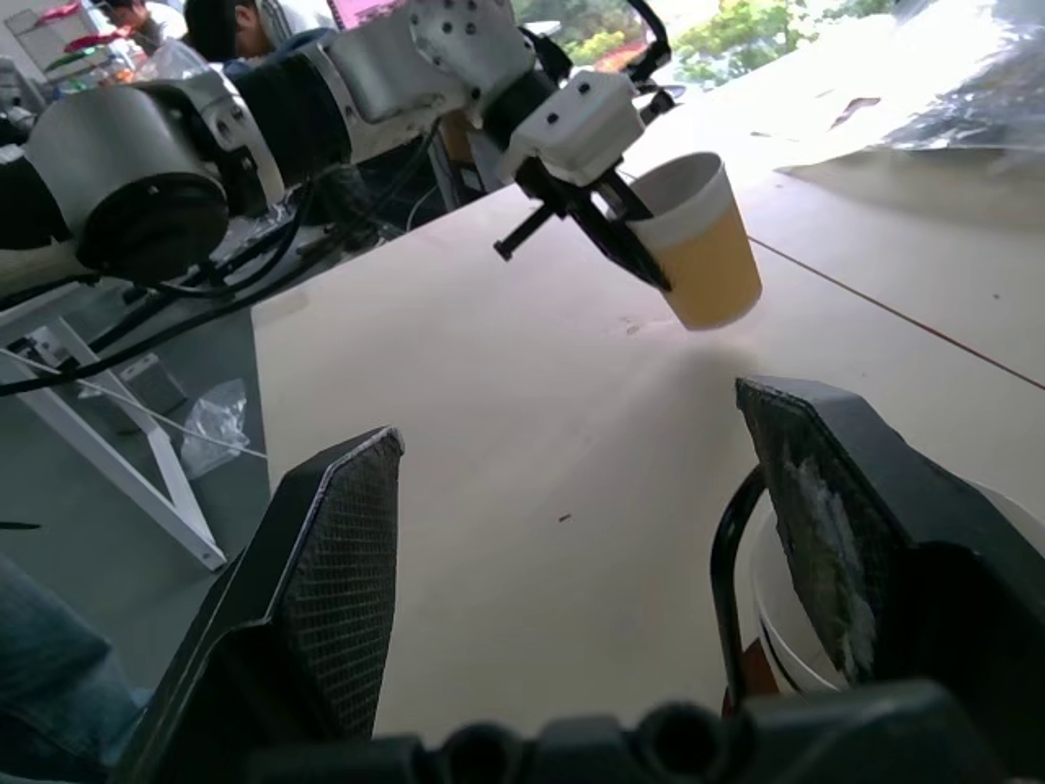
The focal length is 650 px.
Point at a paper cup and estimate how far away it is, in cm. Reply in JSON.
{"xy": [694, 236], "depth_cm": 34.4}
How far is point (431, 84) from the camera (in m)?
0.319
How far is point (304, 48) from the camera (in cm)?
31.0
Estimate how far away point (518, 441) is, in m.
0.400
